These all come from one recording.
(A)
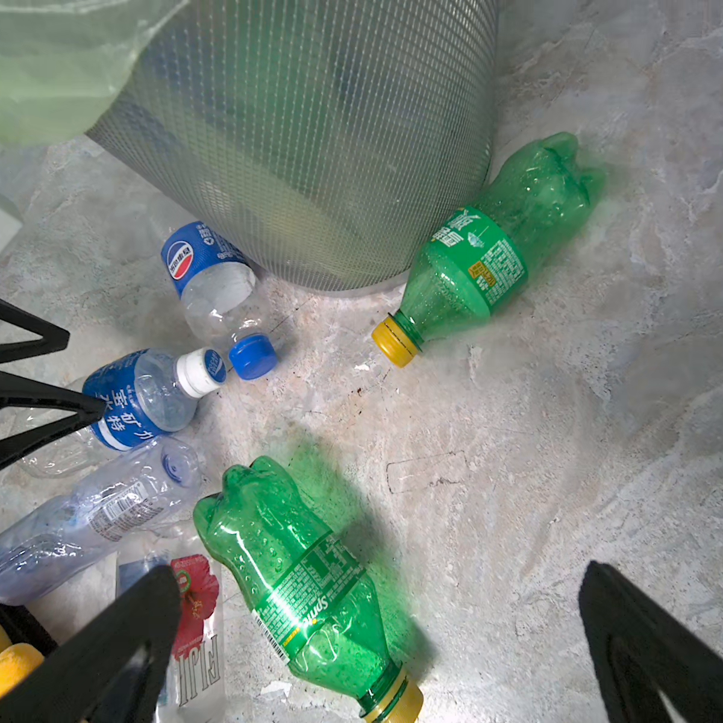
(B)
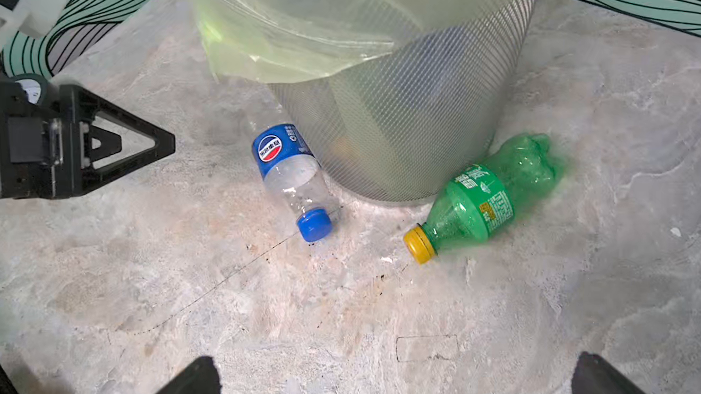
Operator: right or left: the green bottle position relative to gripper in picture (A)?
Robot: right
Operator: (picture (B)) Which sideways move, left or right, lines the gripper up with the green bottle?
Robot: right
